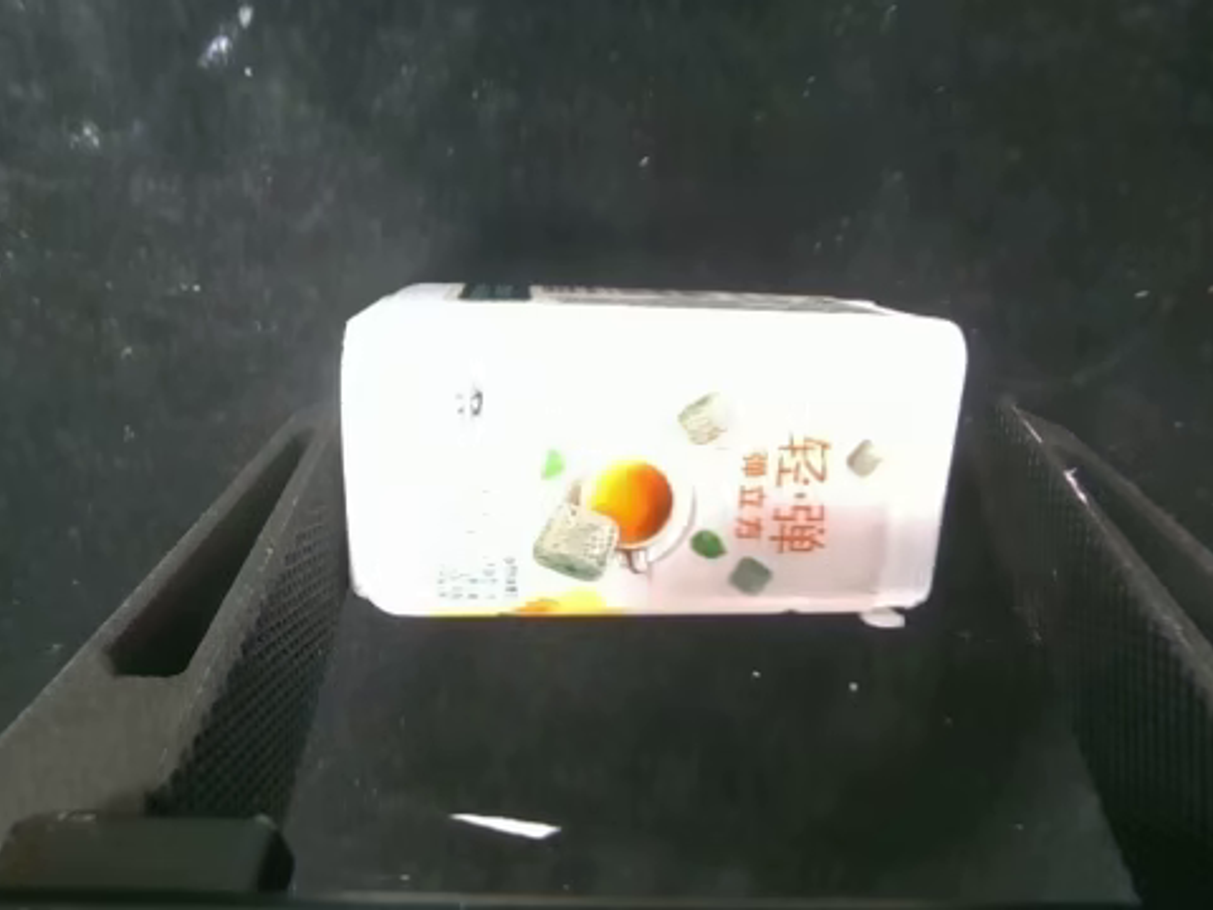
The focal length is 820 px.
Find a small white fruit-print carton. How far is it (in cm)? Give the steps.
Location: (648, 456)
Edges: (345, 448), (951, 461)
Span in pixels = sqrt((951 - 345)^2 + (461 - 448)^2) = 606 px
Real span: about 7.8 cm
Distance from the camera = focal length * real span / span in pixels = 820 * 7.8 / 606 = 10.6 cm
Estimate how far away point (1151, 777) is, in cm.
8.5
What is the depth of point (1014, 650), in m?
0.167
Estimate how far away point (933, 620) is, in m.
0.162
